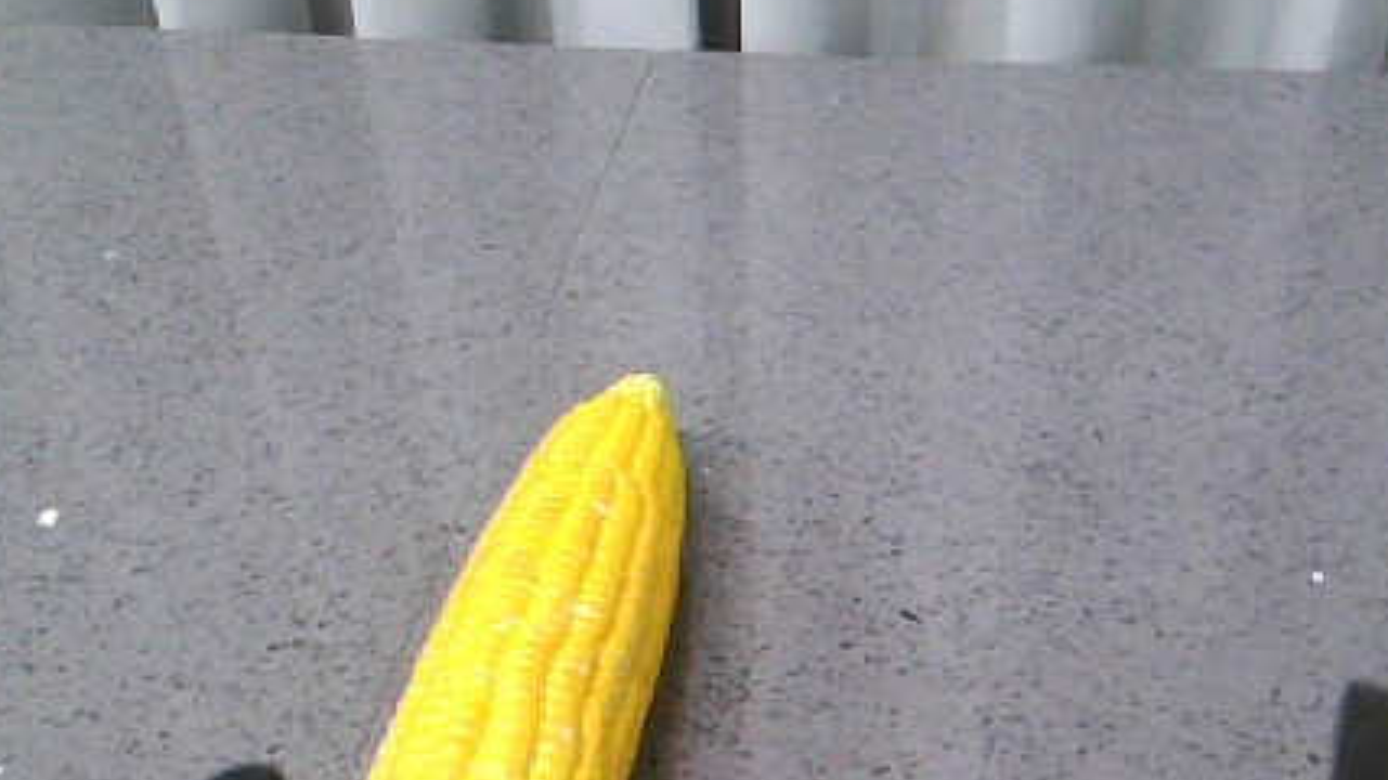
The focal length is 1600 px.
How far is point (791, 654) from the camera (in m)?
0.390
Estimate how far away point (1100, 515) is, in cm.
43.6
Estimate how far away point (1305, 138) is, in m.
0.628
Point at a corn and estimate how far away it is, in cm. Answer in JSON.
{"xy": [537, 667], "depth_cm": 31.6}
